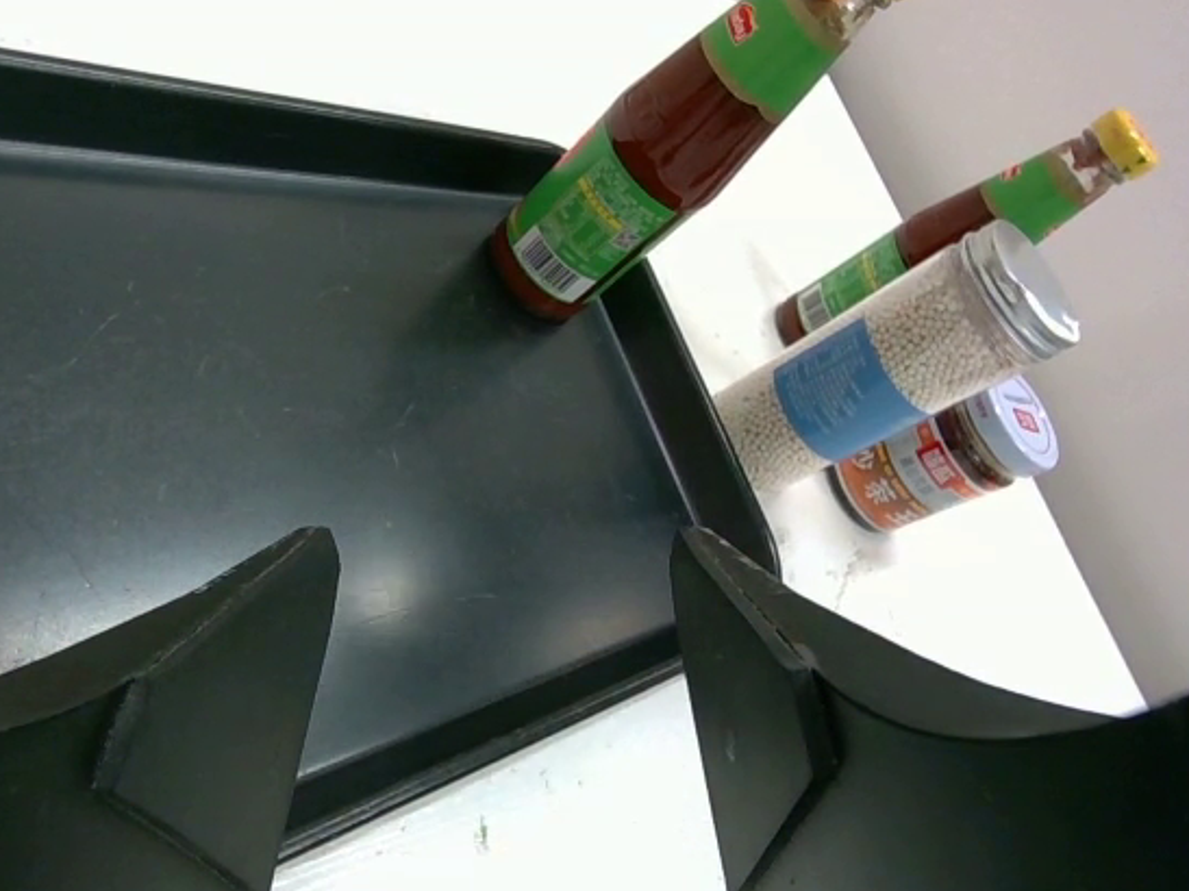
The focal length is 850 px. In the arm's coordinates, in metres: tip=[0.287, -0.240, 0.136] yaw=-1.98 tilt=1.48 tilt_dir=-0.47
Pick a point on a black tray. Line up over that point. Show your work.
Black tray: pixel (174, 322)
Spot straight below the gripper: (249, 712)
Error right in the image ≈ -0.048 m
Error up in the image ≈ 0.115 m
Image right, in the arm's axes = (cos(yaw), sin(yaw)) = (cos(-1.98), sin(-1.98)) = (-0.398, -0.917)
Image up, in the arm's axes = (-sin(yaw), cos(yaw)) = (0.917, -0.398)
Move = error right × image right + error up × image up = -0.048 × (-0.398, -0.917) + 0.115 × (0.917, -0.398) = (0.125, -0.002) m
Goal = tip + move = (0.287, -0.240) + (0.125, -0.002) = (0.412, -0.242) m
Length of the move = √(0.125² + (-0.002)²) = 0.125 m
Lined up already (within 0.02 m)? 0.125 ≥ 0.02, so no
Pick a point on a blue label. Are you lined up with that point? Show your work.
Blue label: pixel (840, 398)
Spot straight below the gripper: (249, 712)
Error right in the image ≈ 0.206 m
Error up in the image ≈ 0.153 m
Image right, in the arm's axes = (cos(yaw), sin(yaw)) = (cos(-1.98), sin(-1.98)) = (-0.398, -0.917)
Image up, in the arm's axes = (-sin(yaw), cos(yaw)) = (0.917, -0.398)
Move = error right × image right + error up × image up = 0.206 × (-0.398, -0.917) + 0.153 × (0.917, -0.398) = (0.058, -0.250) m
Goal = tip + move = (0.287, -0.240) + (0.058, -0.250) = (0.345, -0.490) m
Length of the move = √(0.058² + (-0.250)²) = 0.257 m
Lined up (within 0.02 m)? 0.257 ≥ 0.02, so no
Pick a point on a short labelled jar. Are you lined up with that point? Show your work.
Short labelled jar: pixel (990, 442)
Spot straight below the gripper: (249, 712)
Error right in the image ≈ 0.296 m
Error up in the image ≈ 0.156 m
Image right, in the arm's axes = (cos(yaw), sin(yaw)) = (cos(-1.98), sin(-1.98)) = (-0.398, -0.917)
Image up, in the arm's axes = (-sin(yaw), cos(yaw)) = (0.917, -0.398)
Move = error right × image right + error up × image up = 0.296 × (-0.398, -0.917) + 0.156 × (0.917, -0.398) = (0.025, -0.334) m
Goal = tip + move = (0.287, -0.240) + (0.025, -0.334) = (0.312, -0.574) m
Length of the move = √(0.025² + (-0.334)²) = 0.335 m
Lined up (within 0.02 m)? 0.335 ≥ 0.02, so no
